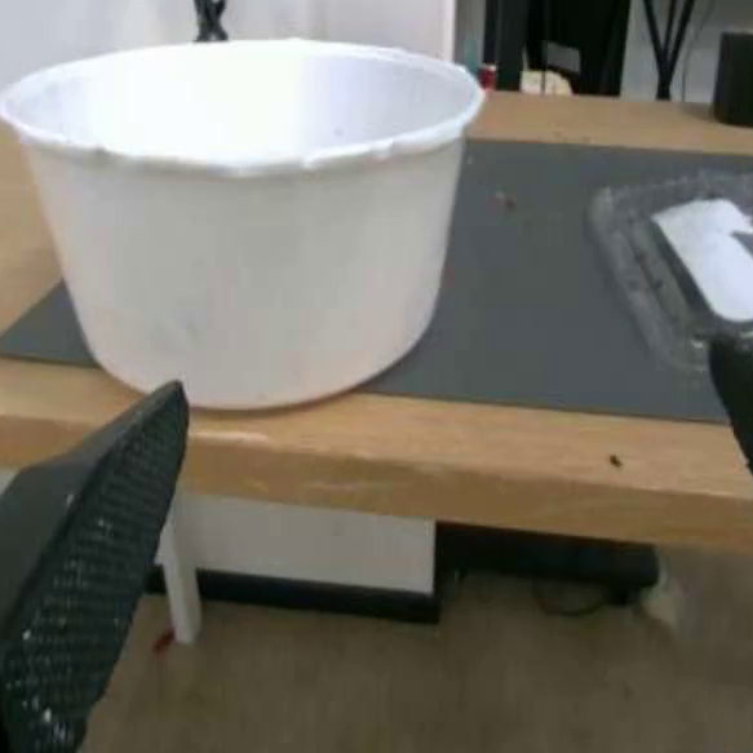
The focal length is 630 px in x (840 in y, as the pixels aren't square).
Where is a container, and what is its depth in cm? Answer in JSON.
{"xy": [248, 194], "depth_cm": 21.4}
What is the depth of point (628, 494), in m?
0.24
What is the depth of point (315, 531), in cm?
114.5
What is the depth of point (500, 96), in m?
0.81
